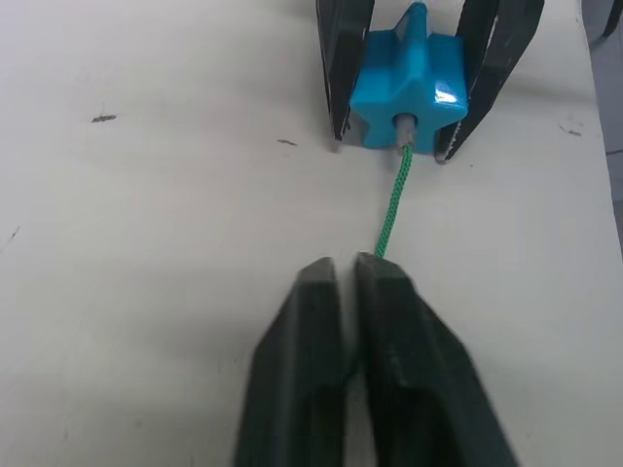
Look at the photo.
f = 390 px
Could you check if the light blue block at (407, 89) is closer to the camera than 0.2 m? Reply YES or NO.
YES.
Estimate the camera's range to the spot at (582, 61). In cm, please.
Approx. 14.8 cm.
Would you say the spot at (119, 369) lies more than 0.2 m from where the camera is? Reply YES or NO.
NO.
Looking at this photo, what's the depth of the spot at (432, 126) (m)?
Approx. 0.110 m.
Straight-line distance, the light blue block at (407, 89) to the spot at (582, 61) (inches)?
Approx. 3.8 in.
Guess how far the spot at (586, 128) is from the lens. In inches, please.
Approx. 5.2 in.
